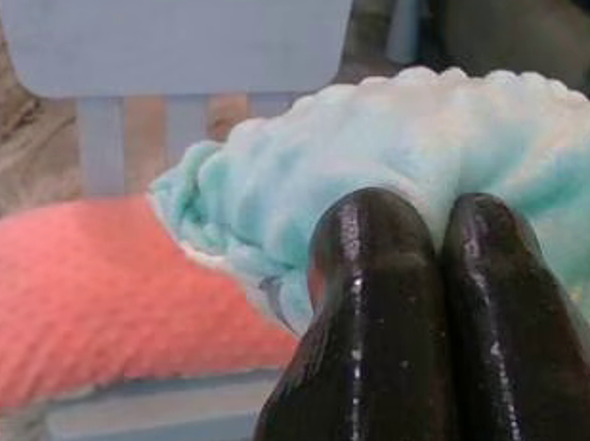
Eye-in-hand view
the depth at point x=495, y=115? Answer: 12cm
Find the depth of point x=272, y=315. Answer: 14cm
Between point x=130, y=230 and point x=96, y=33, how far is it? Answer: 21cm
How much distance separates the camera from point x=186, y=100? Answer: 88cm
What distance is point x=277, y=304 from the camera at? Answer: 13cm
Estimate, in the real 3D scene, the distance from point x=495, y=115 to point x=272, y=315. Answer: 5cm
